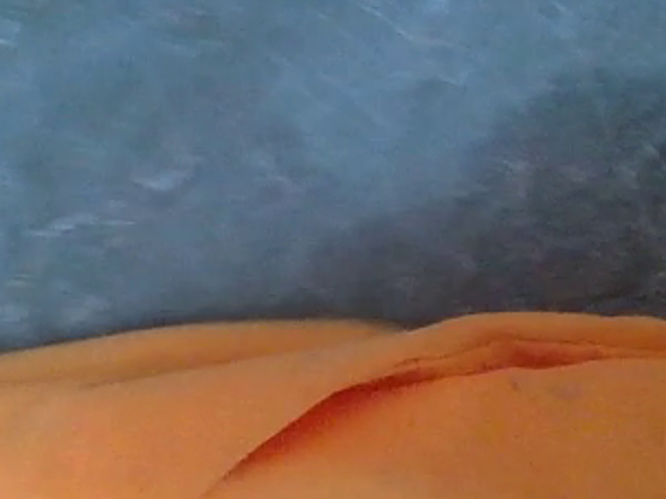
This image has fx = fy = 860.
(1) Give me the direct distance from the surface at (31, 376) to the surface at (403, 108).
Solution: roughly 104 mm
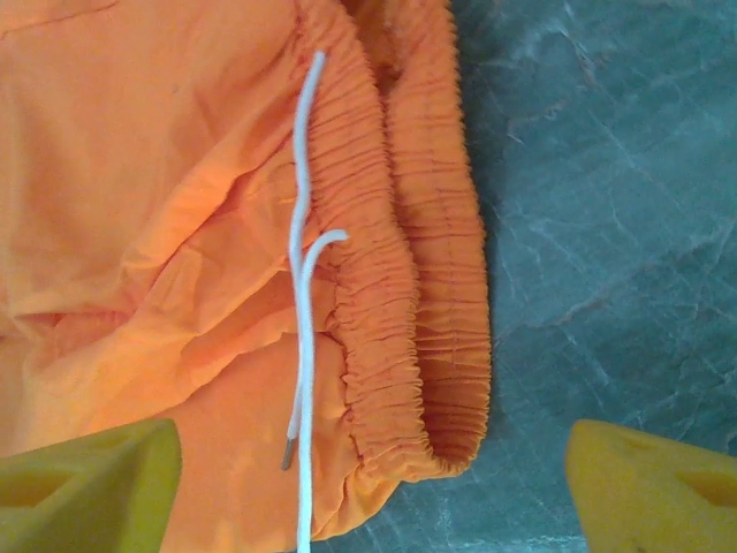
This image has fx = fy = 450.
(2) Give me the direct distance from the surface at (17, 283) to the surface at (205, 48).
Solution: roughly 163 mm
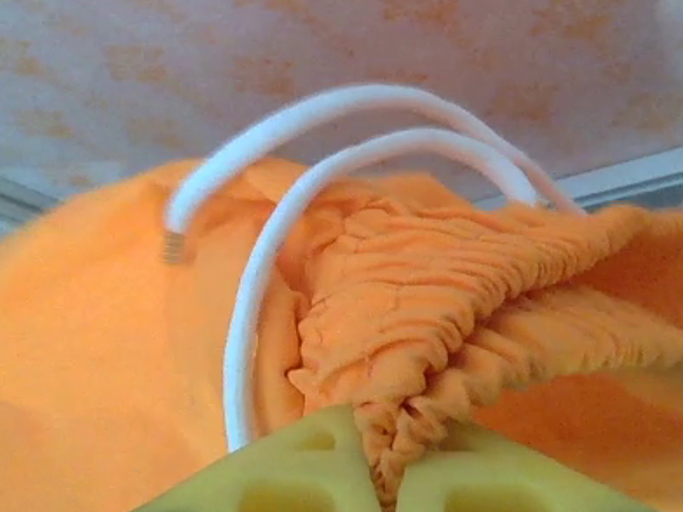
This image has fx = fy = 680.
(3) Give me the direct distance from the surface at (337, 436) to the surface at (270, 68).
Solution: roughly 425 mm
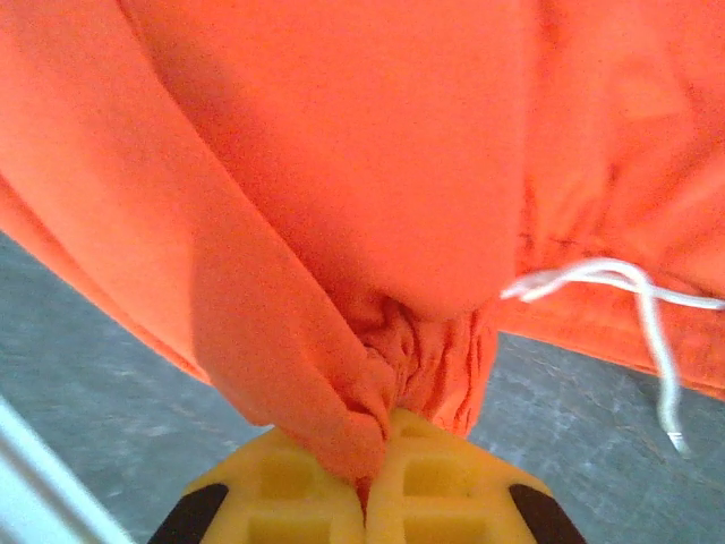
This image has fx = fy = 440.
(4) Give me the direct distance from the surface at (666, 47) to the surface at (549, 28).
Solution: roughly 50 mm
